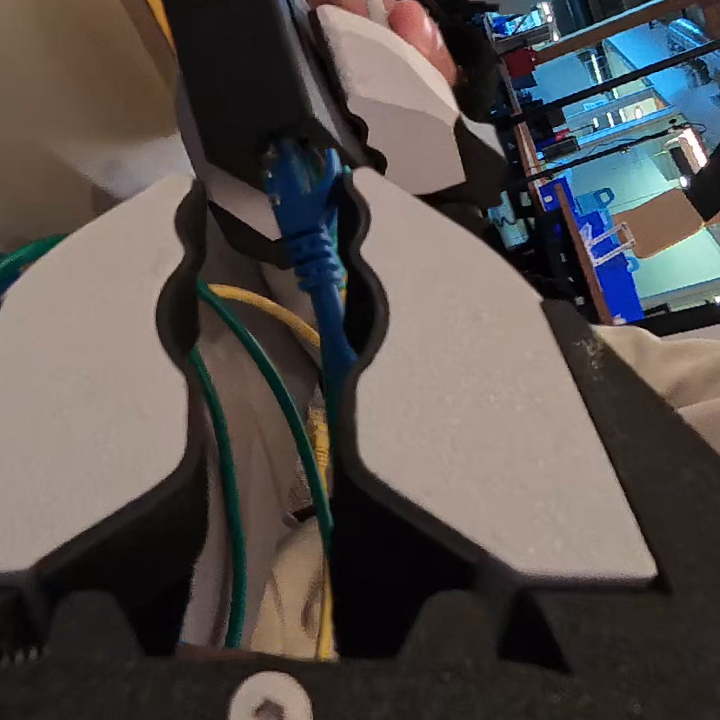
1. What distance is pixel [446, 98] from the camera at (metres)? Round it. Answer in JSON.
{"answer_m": 0.18}
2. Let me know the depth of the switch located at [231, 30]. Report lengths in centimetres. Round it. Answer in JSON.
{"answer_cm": 13}
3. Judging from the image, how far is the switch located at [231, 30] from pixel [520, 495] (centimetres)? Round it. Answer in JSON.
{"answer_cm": 11}
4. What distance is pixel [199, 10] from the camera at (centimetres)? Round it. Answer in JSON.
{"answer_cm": 13}
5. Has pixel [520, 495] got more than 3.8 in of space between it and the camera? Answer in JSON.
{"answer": false}
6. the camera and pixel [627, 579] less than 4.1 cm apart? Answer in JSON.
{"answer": false}
